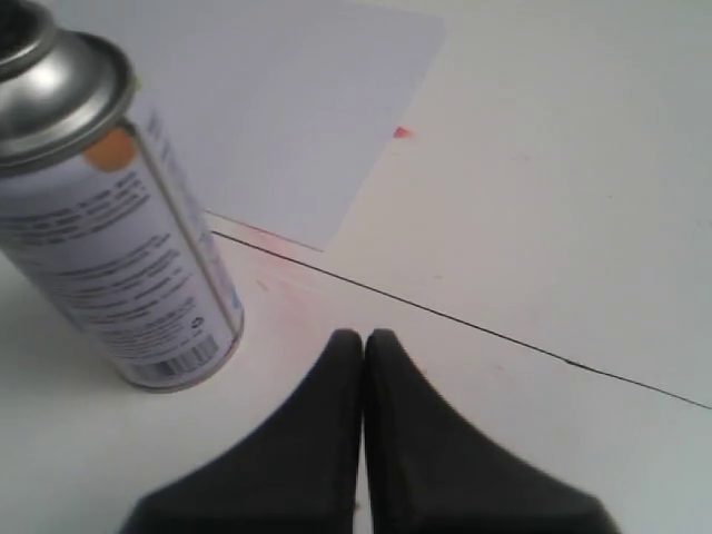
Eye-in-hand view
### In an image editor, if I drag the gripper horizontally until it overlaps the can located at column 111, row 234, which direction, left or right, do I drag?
left

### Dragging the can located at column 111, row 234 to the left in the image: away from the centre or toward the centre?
away from the centre

